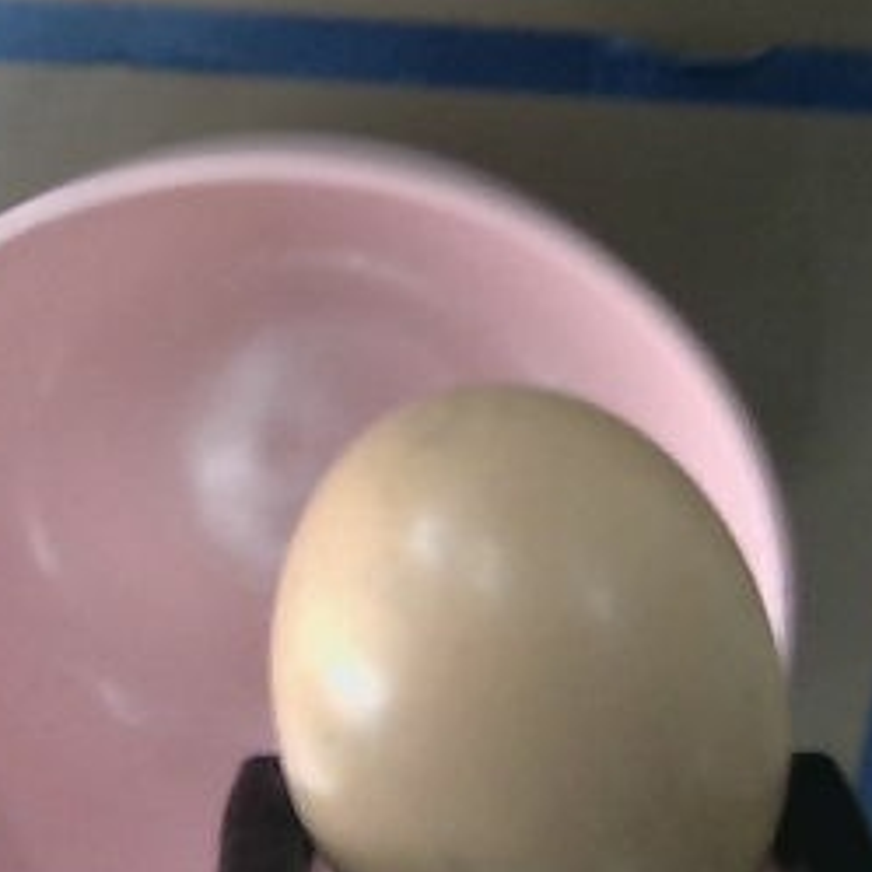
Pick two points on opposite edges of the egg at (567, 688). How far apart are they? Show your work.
True size ~ 4.5 cm
Opposite edges: (288, 782), (763, 623)
Size in the image = sqrt((763 - 288)**2 + (782 - 623)**2) = 501 px
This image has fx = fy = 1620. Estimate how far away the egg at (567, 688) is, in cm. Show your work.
Distance = focal length * true size / size in the image = 1620 * 4.5 / 501 = 14.6 cm
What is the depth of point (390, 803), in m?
0.136
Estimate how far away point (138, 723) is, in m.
0.254
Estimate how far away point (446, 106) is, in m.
0.240
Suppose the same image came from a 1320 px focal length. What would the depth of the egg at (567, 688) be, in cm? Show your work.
Distance = focal length * true size / size in the image = 1320 * 4.5 / 501 = 11.9 cm
